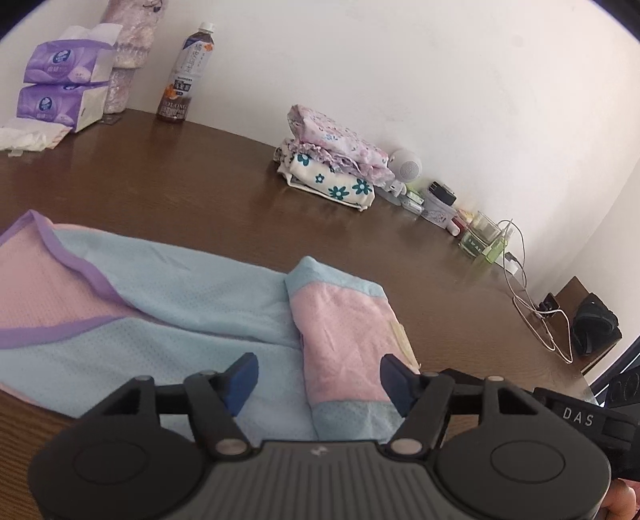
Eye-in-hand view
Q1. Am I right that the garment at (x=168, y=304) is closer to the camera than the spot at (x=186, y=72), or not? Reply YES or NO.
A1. YES

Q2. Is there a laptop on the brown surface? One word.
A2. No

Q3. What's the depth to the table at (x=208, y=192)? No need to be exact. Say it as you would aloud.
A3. three hundred twenty-one millimetres

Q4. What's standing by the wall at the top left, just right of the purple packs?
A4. a bottle of dark drink

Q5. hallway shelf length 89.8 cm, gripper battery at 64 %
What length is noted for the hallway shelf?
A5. 89.8 cm

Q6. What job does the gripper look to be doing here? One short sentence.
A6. It seems to be folding a piece of clothing on the table.

